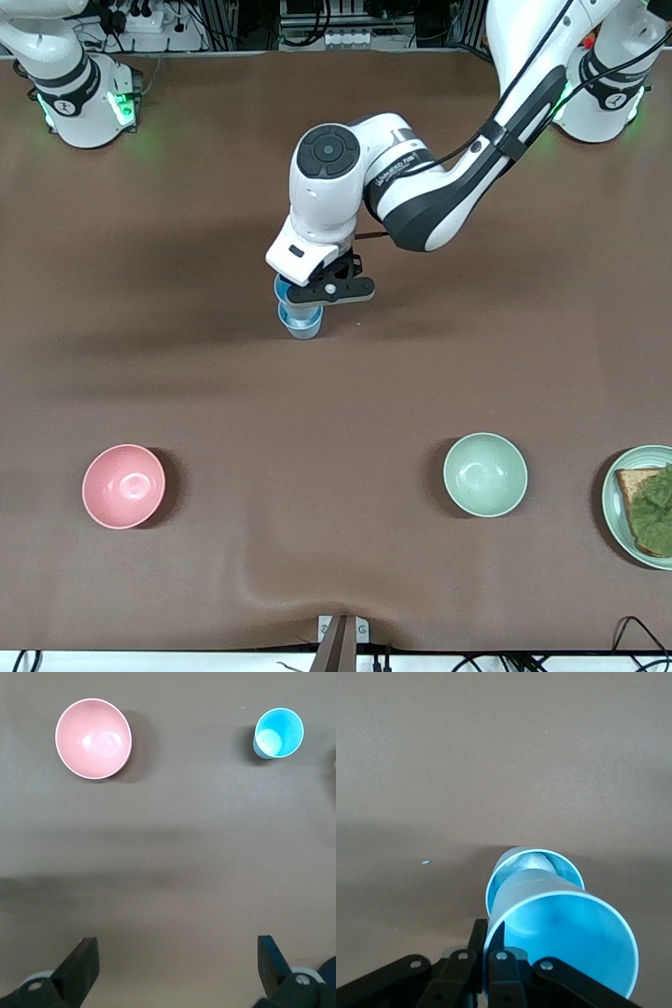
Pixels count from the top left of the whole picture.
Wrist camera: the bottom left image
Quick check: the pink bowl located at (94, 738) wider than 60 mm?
yes
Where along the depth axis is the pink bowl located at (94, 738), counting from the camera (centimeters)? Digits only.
50.0
